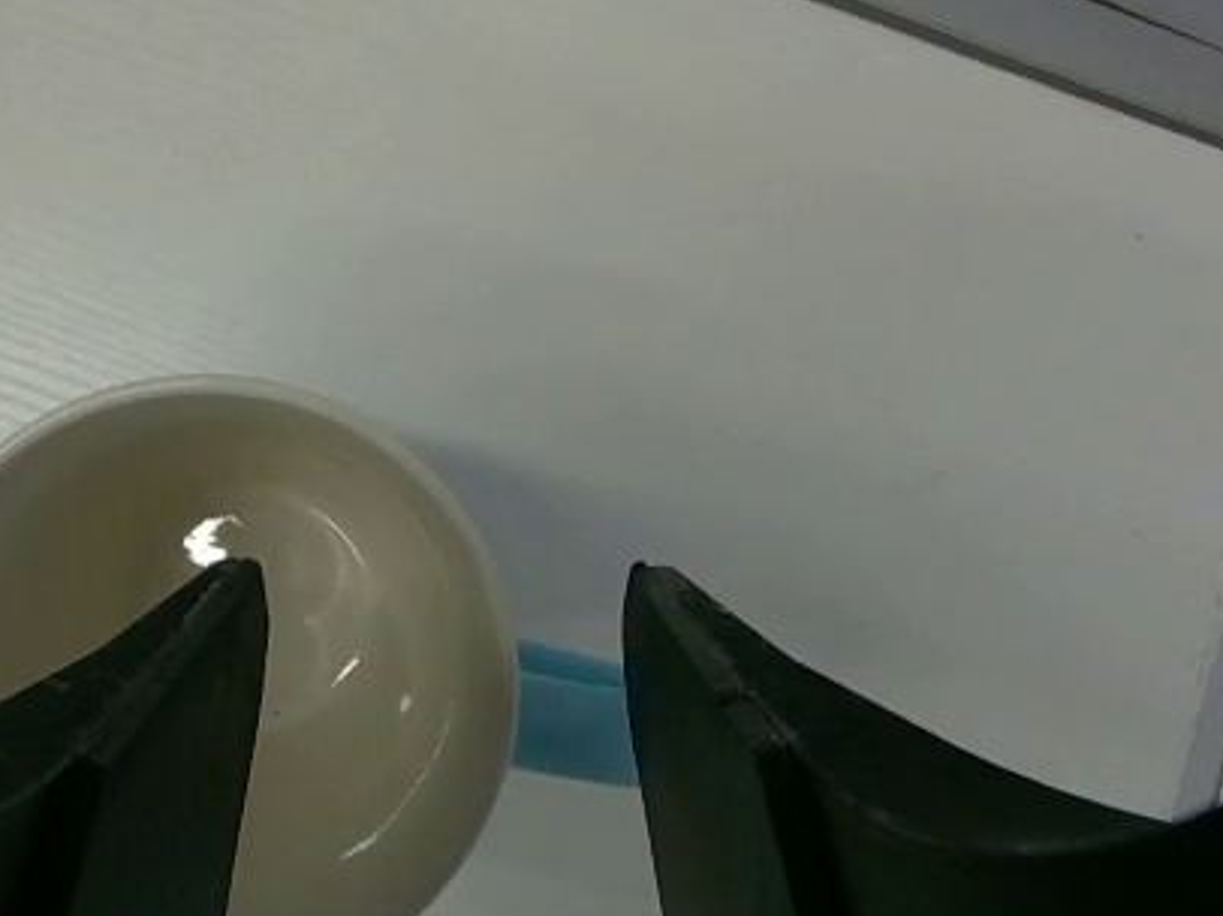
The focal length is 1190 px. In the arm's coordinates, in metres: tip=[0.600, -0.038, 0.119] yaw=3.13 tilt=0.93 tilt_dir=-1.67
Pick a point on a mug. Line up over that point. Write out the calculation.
Mug: at (58, 607)
Spot straight below the gripper: (415, 567)
Error right in the picture ≈ -0.054 m
Error up in the picture ≈ -0.006 m
Picture right, in the arm's axes = (cos(yaw), sin(yaw)) = (cos(3.13), sin(3.13)) = (-1.000, 0.012)
Picture up, in the arm's axes = (-sin(yaw), cos(yaw)) = (-0.012, -1.000)
Move = error right × picture right + error up × picture up = -0.054 × (-1.000, 0.012) + (-0.006) × (-0.012, -1.000) = (0.054, 0.005) m
Goal = tip + move = (0.600, -0.038) + (0.054, 0.005) = (0.654, -0.033) m
Length of the move = √(0.054² + 0.005²) = 0.054 m
Lined up to begin with (within 0.02 m)? 0.054 ≥ 0.02, so no
